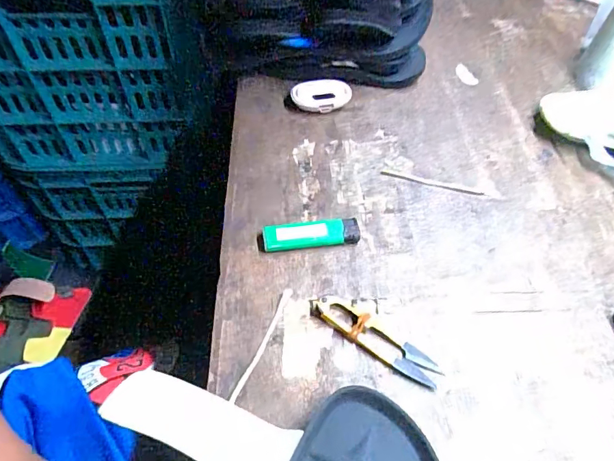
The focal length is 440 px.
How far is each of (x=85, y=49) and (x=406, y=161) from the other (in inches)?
16.46

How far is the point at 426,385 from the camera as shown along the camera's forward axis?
31.0cm

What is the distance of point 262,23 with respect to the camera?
0.533m

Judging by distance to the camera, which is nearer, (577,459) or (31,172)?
(577,459)

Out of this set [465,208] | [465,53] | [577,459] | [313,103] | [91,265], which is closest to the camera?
[577,459]

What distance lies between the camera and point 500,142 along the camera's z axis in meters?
0.458

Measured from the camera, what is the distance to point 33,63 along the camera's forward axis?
22.00 inches

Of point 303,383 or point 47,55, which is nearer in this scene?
point 303,383

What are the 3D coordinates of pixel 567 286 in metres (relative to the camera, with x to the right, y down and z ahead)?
(0.215, 0.046, 0.362)

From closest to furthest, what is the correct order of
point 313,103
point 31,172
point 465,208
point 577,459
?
1. point 577,459
2. point 465,208
3. point 313,103
4. point 31,172

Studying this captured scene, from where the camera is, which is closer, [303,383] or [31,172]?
[303,383]

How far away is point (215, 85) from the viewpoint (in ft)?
2.029

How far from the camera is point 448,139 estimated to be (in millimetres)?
459

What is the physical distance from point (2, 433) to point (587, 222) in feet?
1.652

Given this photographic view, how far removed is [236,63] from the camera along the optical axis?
590mm

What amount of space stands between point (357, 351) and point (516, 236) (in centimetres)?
18.3

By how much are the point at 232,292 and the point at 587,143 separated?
37.3cm

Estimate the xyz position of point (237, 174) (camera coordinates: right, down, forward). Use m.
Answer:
(-0.068, -0.055, 0.436)

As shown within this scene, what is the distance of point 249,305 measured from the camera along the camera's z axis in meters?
0.343

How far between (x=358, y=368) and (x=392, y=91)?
32.0cm

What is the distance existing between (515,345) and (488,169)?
185 mm

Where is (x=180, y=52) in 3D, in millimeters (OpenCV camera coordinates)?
(-161, -226, 568)

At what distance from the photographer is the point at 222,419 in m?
0.223
